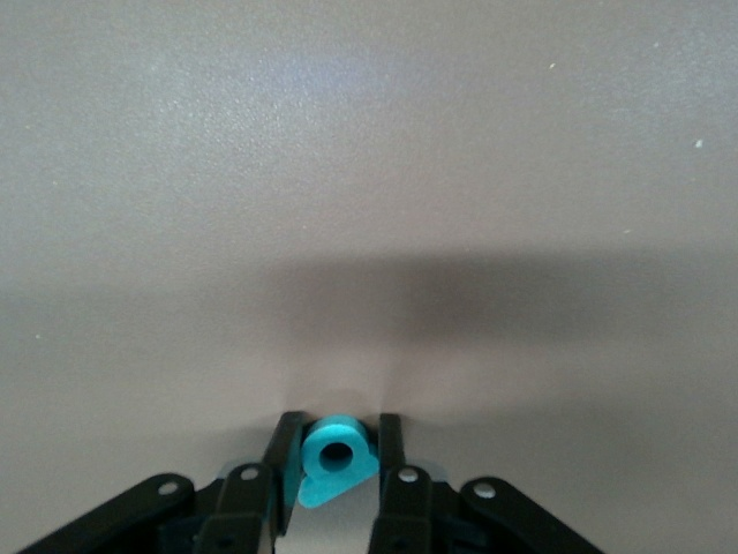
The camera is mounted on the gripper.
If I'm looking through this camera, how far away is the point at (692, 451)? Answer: 15.7 centimetres.
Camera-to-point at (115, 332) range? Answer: 15.2 centimetres.
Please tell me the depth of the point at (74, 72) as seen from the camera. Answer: 13.9 centimetres.
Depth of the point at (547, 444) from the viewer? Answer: 15.7 centimetres.
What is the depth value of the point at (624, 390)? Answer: 15.3 centimetres.
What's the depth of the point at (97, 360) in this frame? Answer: 15.4 centimetres.
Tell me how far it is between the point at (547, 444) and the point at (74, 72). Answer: 20.0 centimetres.
